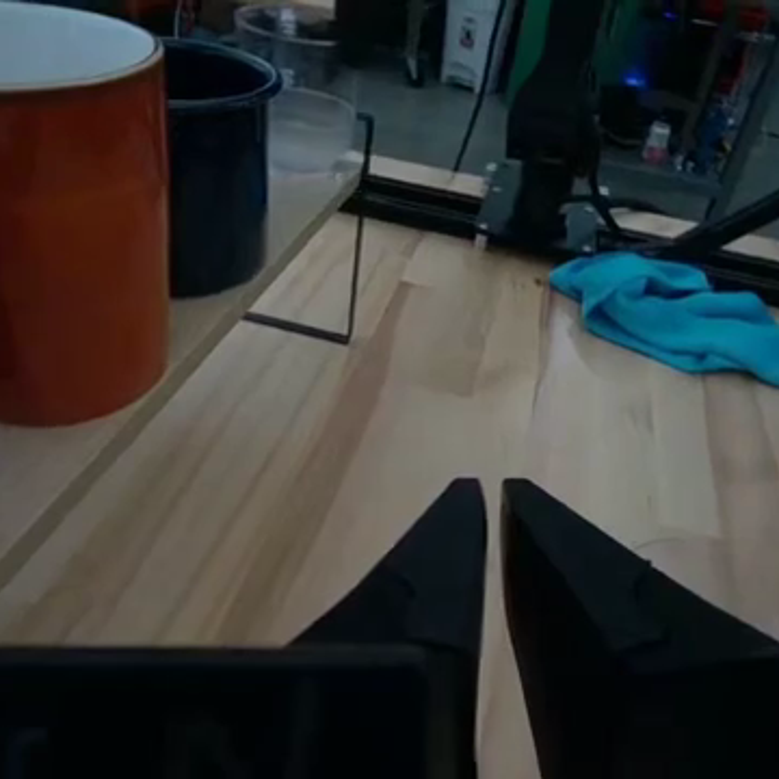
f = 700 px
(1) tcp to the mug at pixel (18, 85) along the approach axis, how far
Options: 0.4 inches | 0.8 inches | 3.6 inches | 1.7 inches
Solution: 3.6 inches
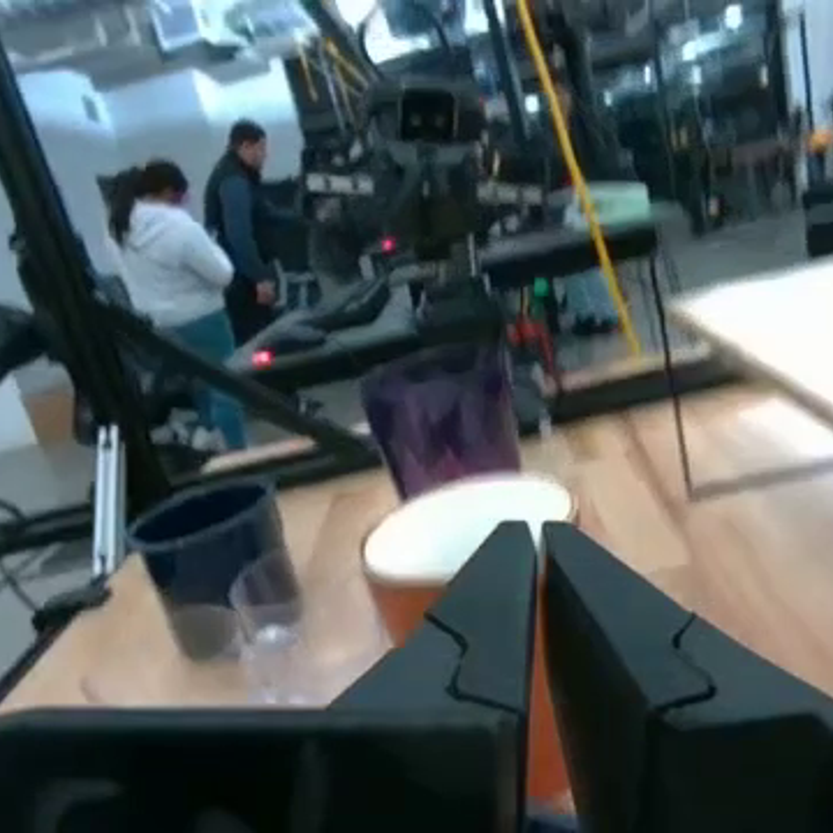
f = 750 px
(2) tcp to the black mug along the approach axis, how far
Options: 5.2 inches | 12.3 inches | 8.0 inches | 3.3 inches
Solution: 12.3 inches
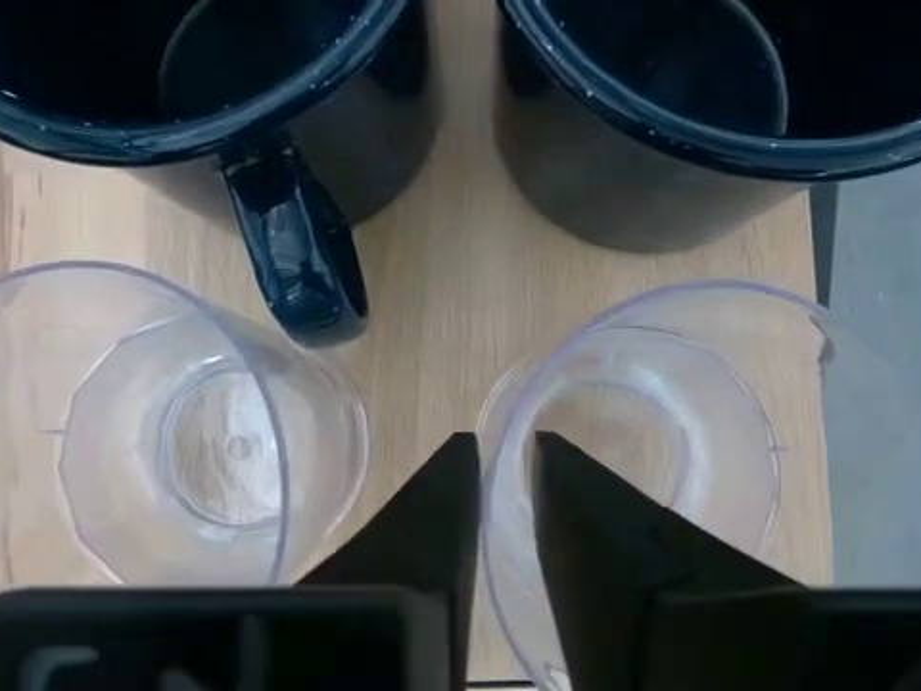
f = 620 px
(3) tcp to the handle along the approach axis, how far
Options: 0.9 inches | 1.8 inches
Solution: 0.9 inches
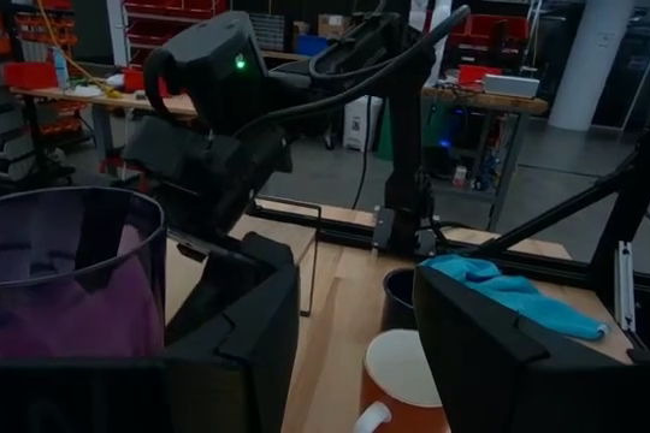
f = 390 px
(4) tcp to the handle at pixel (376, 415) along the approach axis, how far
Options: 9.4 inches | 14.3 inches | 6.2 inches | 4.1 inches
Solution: 6.2 inches
